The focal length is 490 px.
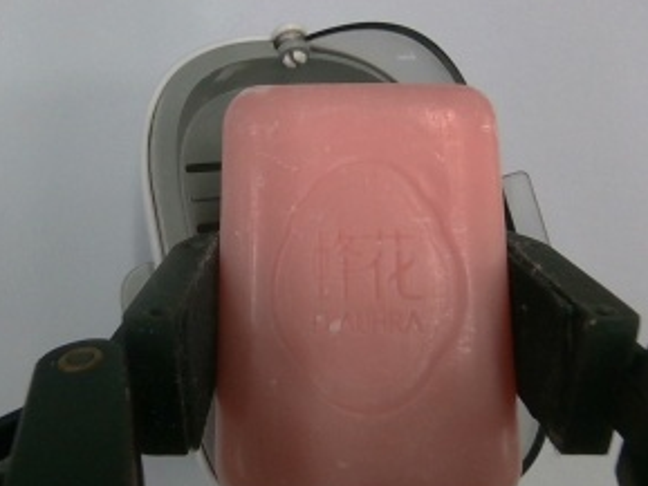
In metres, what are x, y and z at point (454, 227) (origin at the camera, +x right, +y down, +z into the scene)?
(0.022, -0.003, 0.084)

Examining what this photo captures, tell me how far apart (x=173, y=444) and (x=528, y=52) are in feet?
0.647

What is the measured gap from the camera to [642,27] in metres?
0.210

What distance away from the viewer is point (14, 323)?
0.496 ft

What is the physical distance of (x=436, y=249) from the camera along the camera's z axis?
8.3 cm

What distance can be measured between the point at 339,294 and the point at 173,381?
1.17 inches

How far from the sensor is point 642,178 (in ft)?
0.634

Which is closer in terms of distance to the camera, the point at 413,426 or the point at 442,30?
the point at 413,426

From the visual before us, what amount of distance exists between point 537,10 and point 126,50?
0.165 meters

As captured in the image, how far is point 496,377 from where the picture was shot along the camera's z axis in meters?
0.082

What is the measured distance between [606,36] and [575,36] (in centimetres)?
1.5

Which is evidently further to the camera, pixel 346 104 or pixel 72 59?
pixel 72 59

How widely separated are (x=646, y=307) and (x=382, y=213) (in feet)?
0.494

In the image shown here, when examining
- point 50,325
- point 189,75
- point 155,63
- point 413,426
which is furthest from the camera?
point 155,63

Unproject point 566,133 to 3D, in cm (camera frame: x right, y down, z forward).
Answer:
(9.6, -4.3, 19.3)

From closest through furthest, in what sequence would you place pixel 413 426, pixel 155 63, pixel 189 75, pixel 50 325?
pixel 413 426, pixel 189 75, pixel 50 325, pixel 155 63

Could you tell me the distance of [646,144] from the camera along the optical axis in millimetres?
197

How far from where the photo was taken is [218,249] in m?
0.089

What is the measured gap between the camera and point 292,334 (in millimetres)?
82

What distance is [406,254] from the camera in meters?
0.083

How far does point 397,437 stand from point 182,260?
0.046 meters

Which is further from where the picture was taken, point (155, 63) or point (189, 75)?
point (155, 63)

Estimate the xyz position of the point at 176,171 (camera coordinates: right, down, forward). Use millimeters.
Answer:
(-36, -17, 117)
